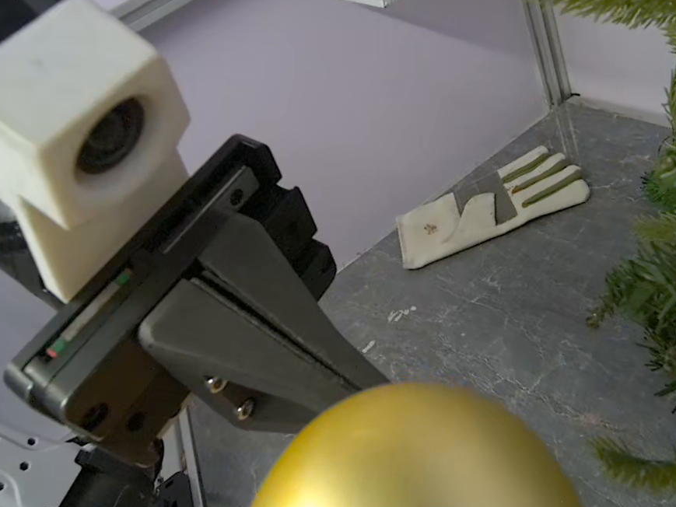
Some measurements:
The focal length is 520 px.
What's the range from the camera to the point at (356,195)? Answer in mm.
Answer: approx. 775 mm
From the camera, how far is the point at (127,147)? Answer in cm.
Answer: approx. 10.4 cm
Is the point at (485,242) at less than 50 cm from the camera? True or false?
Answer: false
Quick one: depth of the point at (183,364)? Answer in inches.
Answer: approx. 5.8 in
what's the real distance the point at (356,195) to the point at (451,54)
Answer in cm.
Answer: approx. 23.8 cm
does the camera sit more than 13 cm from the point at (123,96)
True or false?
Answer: false
